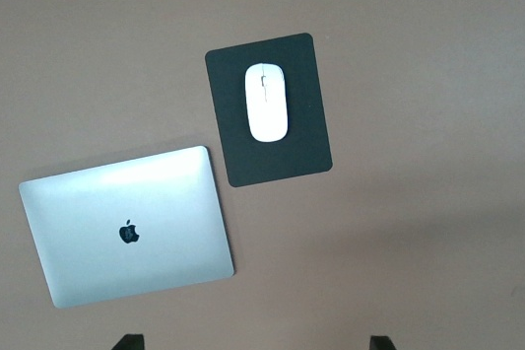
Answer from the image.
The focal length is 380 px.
(1) how wide the laptop @ x=132, y=227 is in cm? Just the number.
Solution: 21.0
(2) how wide the mouse @ x=265, y=93 is in cm? Just the number.
Solution: 5.7
(3) Estimate the distance between the camera and the mouse @ x=265, y=93. (in cm) Just the number.
Solution: 54.9
(4) Along its longest axis, how long is the laptop @ x=132, y=227 in cm? Just the number.
Solution: 30.0
